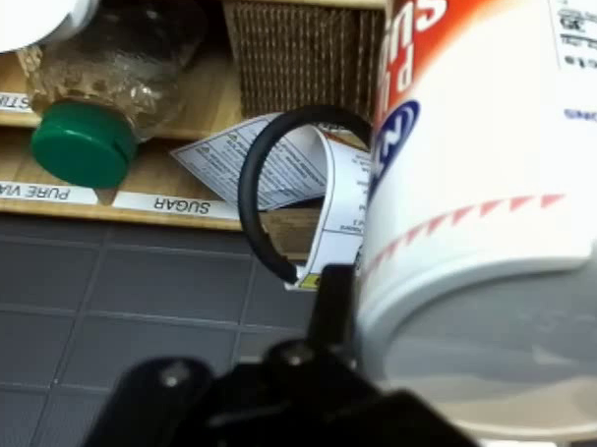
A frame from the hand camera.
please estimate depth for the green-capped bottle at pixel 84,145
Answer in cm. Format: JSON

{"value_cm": 32.5}

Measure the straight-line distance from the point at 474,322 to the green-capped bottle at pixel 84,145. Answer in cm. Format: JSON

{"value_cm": 23.9}

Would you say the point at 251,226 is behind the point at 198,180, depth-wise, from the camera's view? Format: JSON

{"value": false}

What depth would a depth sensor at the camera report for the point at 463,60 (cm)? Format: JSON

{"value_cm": 14.6}

